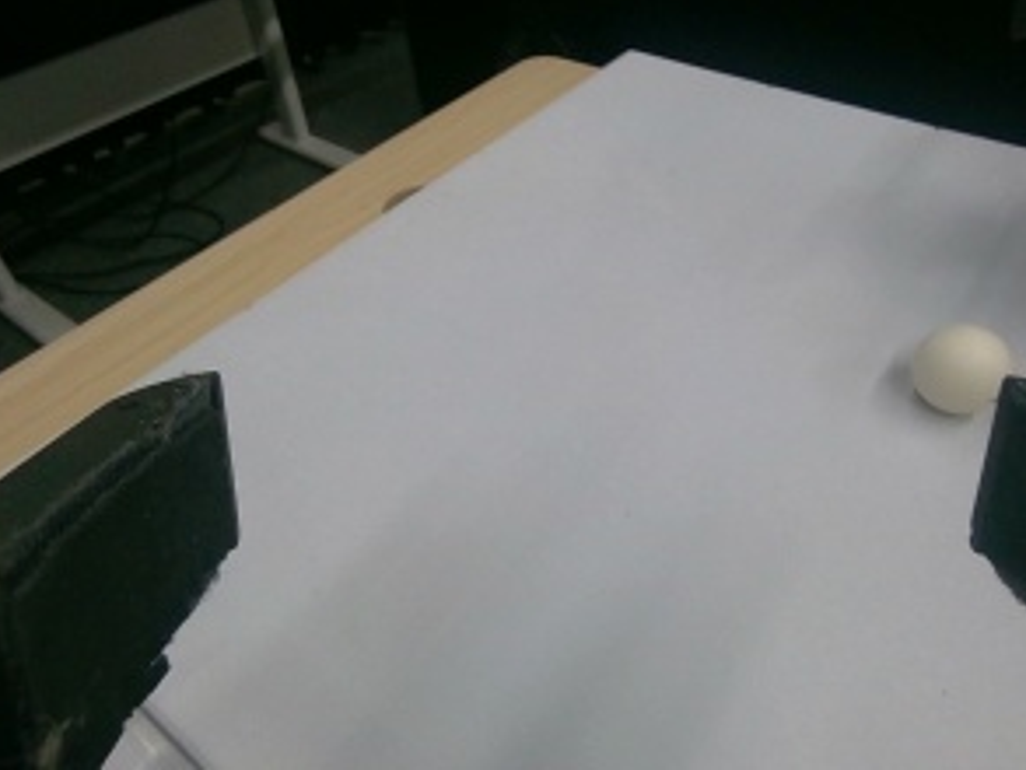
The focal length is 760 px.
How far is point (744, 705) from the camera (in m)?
0.26
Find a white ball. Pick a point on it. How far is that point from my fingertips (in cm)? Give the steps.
Where the fingertips would meet: at (604, 393), depth ≈ 11.2 cm
White ball: at (961, 358), depth ≈ 32.1 cm
Forward = object depth − fingertip depth = 32.1 − 11.2 = 20.9 cm
Right of the fingertips ≈ 17.2 cm
Down from the fingertips ≈ -0.2 cm
Total distance = √(forward² + right² + down²) = √(20.9² + 17.2² + (-0.2)²) = 27.1 cm
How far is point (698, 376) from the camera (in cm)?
36.8
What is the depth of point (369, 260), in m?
0.45
